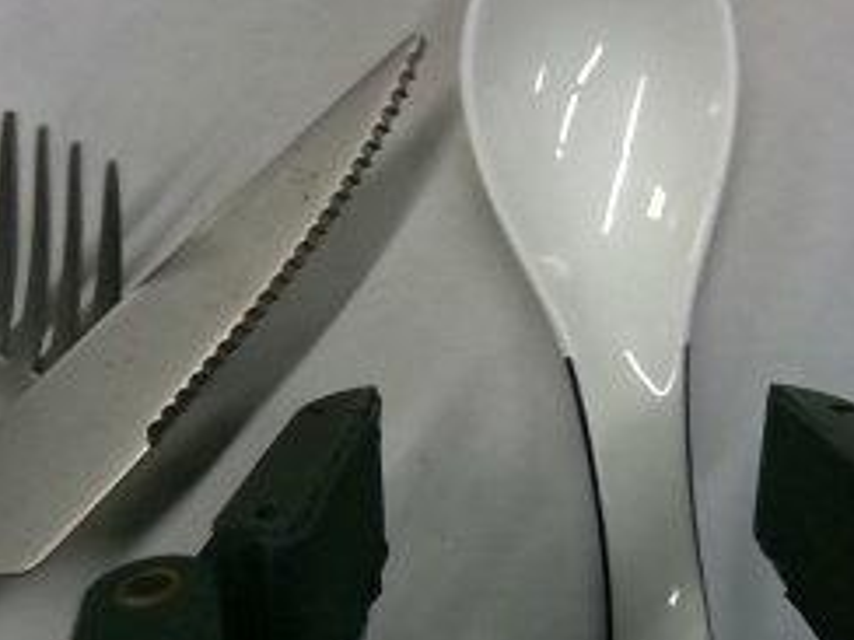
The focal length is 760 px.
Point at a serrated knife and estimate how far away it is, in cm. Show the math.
Pixel: (1, 505)
Edges: (75, 349), (159, 438)
Size in pixels = √((159 − 75)² + (438 − 349)²) = 122 px
Physical size ≈ 1.8 cm
Depth = focal length × physical size / size in pixels = 760 × 1.8 / 122 = 11.2 cm
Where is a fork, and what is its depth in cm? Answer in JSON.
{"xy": [22, 344], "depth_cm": 12.3}
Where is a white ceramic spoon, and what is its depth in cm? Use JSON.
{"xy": [600, 47], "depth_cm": 11.6}
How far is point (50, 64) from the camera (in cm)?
12.9
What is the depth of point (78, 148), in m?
0.13
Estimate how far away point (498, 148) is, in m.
0.12
